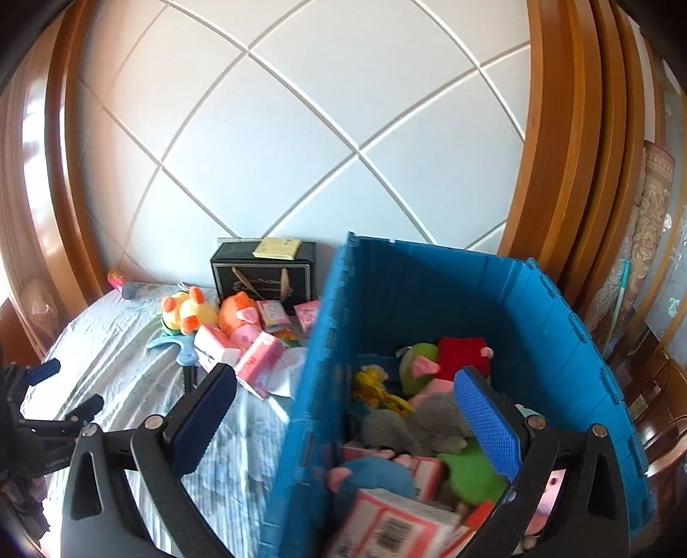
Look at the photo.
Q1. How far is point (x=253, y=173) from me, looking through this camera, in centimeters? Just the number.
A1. 63.1

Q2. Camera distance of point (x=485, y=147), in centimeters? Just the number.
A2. 50.1

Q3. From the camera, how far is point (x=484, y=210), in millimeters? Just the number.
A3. 592

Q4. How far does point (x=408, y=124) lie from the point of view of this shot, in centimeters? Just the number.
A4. 51.1

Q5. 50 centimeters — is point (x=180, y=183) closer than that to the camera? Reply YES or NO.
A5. NO

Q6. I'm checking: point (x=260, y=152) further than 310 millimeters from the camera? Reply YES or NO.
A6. YES

